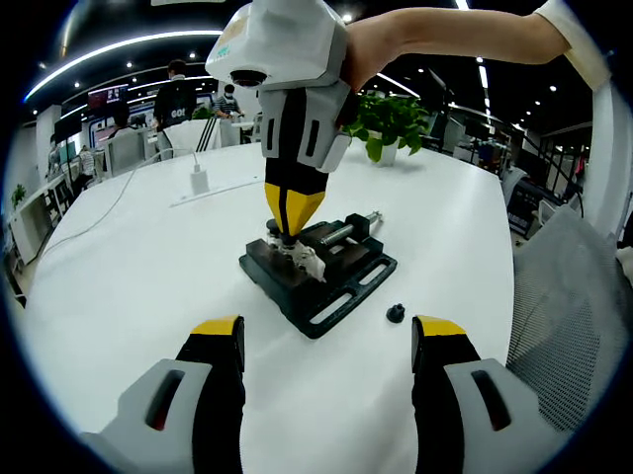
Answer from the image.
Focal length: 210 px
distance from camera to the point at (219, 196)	40.7 cm
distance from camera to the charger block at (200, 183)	39.0 cm
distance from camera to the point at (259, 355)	14.4 cm
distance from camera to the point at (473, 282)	23.1 cm
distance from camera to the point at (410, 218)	38.0 cm
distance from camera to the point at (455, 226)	37.2 cm
